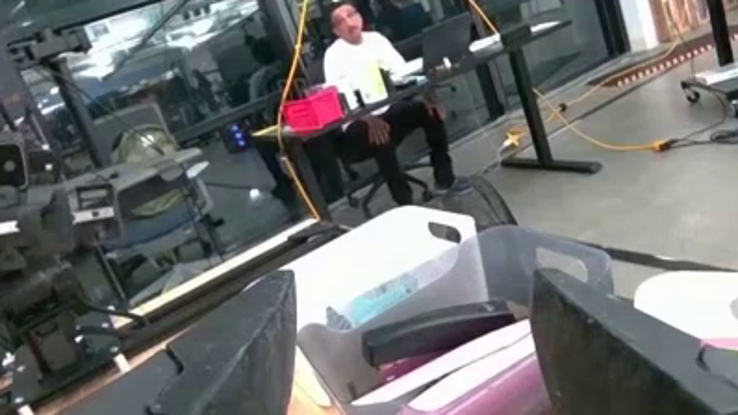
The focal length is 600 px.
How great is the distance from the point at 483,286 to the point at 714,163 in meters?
2.743

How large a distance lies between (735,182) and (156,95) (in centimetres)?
325.7

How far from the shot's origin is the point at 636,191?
281.2 centimetres

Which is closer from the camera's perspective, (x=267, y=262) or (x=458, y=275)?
(x=458, y=275)

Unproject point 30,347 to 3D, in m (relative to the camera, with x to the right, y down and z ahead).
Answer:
(-0.386, 0.159, 0.684)

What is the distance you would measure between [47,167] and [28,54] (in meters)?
1.005

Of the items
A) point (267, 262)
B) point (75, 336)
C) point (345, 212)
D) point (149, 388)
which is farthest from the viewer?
point (345, 212)

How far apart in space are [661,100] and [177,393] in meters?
4.431

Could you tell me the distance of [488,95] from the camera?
5.007m

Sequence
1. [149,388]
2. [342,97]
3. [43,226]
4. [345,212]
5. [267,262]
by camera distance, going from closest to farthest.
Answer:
1. [149,388]
2. [43,226]
3. [267,262]
4. [342,97]
5. [345,212]

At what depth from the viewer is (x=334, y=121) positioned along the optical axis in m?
2.535

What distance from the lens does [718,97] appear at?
3.610 metres

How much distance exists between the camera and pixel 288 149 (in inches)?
108.30

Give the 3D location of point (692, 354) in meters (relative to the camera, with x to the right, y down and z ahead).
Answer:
(0.039, 0.018, 0.073)

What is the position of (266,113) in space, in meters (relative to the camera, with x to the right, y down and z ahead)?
(-0.711, -0.647, 4.135)

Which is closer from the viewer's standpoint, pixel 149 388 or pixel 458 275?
pixel 149 388

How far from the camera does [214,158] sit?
4.022 m

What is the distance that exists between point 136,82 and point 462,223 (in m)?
3.684

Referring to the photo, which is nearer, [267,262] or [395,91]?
[267,262]

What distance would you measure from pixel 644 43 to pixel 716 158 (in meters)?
2.726

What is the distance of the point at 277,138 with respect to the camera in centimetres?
281.0

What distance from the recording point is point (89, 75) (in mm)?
3663

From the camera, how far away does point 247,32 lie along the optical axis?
4.018m
